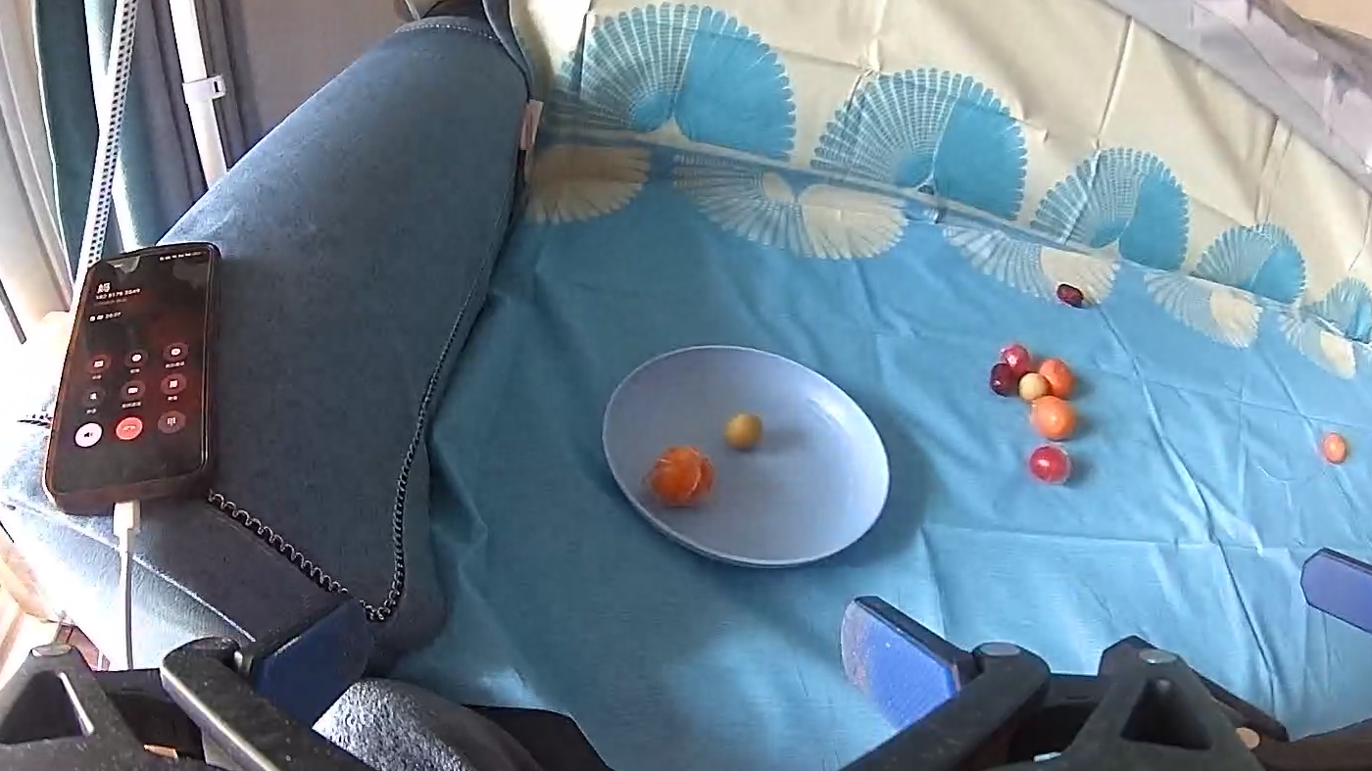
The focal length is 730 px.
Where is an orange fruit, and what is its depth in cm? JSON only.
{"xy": [681, 476], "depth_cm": 45.6}
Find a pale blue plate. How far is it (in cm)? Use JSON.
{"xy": [785, 504], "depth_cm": 47.9}
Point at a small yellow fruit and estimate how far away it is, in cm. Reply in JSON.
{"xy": [741, 432], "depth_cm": 51.0}
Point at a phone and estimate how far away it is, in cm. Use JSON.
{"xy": [131, 414], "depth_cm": 26.2}
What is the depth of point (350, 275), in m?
0.391
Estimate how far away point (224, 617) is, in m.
0.255
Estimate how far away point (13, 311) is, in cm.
83.1
